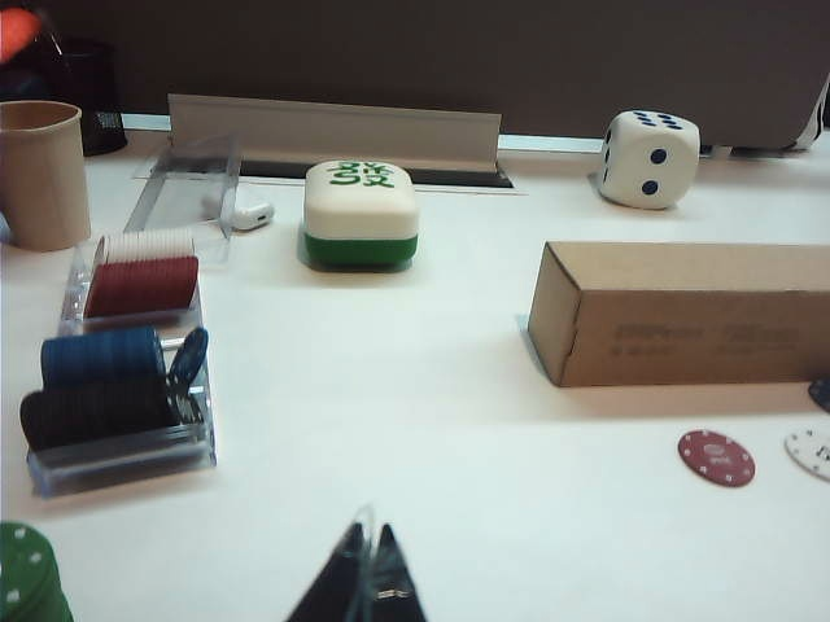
Determine whether the green-and-white rounded case is narrower than 150 mm.
=> yes
Distance from camera: which is greater, the green-and-white rounded case or the red chip?
=> green-and-white rounded case
Compute the depth of the rectangular box in camera coordinates. Use mm.
=> 337
